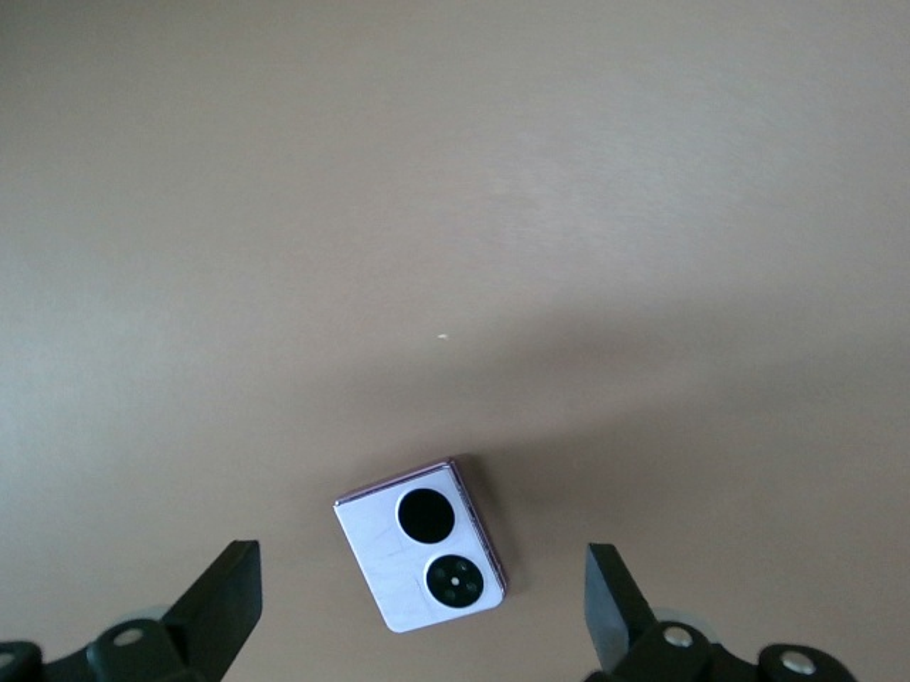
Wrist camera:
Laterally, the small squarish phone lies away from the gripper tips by 1.1 cm left.
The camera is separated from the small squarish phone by 30.2 cm.
